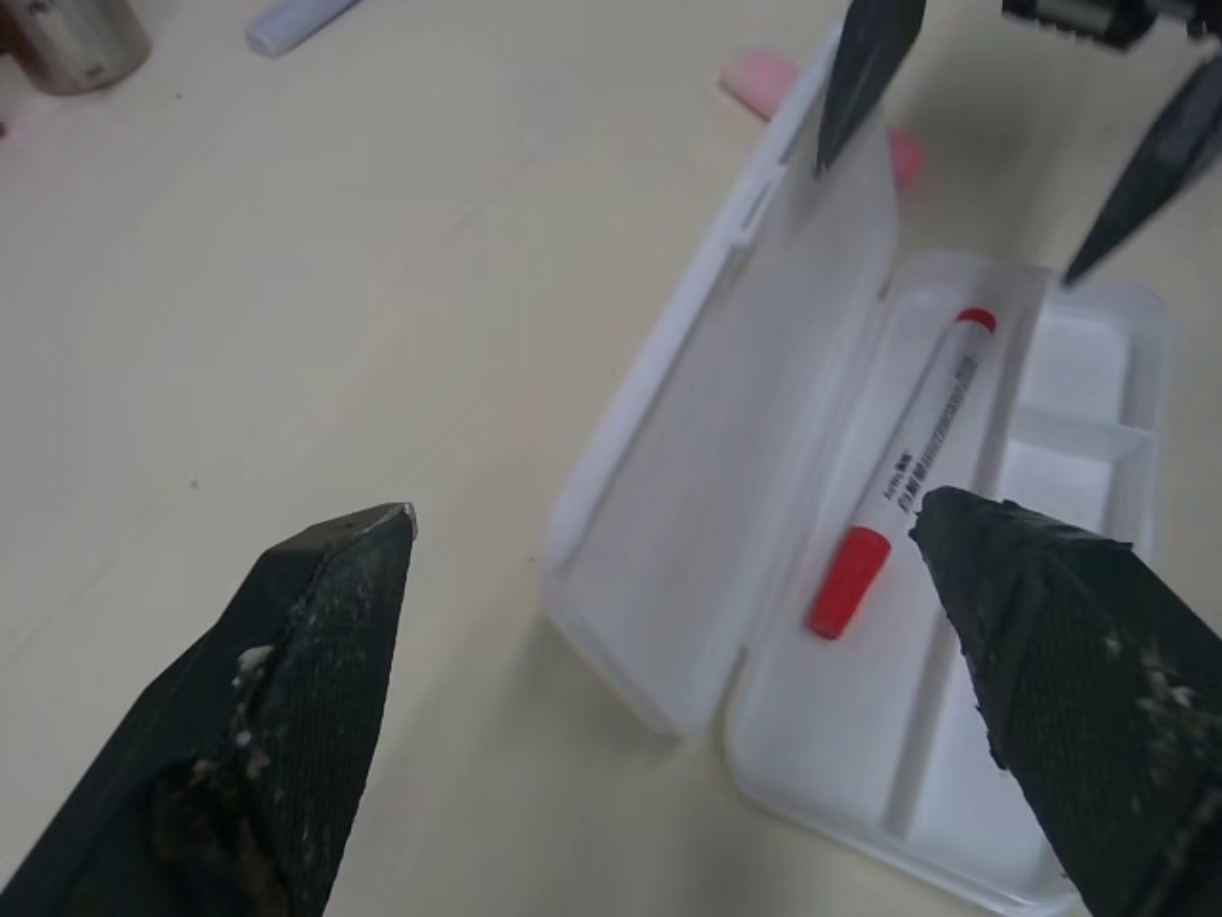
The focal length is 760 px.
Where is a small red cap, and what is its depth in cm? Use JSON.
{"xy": [863, 553], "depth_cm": 20.8}
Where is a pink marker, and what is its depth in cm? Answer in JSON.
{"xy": [888, 505], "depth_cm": 21.6}
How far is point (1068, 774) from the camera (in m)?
0.071
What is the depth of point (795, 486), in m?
0.226
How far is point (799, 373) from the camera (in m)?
0.225
